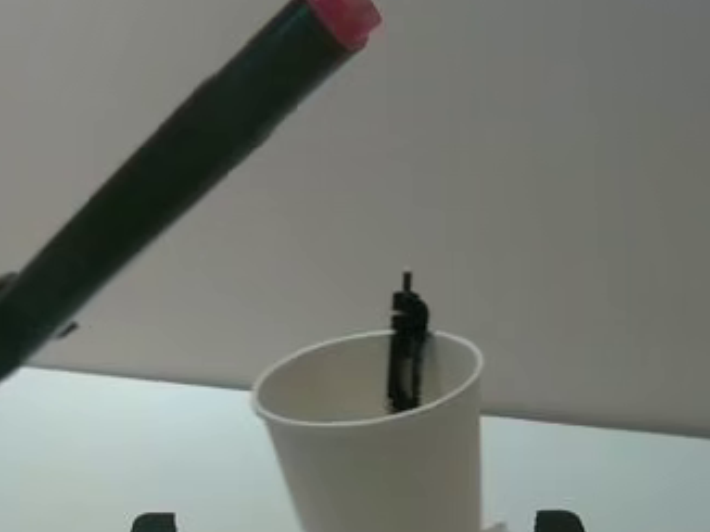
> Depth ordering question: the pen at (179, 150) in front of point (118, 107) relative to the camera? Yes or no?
yes
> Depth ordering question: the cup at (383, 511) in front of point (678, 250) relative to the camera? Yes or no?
yes
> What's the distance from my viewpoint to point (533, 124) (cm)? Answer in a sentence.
The z-distance from the camera to point (533, 124) is 46 cm.
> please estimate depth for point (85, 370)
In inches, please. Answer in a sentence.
The depth of point (85, 370) is 29 in.
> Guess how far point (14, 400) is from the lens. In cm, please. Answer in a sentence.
Seen from the camera, point (14, 400) lies at a depth of 69 cm.
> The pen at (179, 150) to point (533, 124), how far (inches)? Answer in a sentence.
The estimated distance from point (533, 124) to the pen at (179, 150) is 13 in.
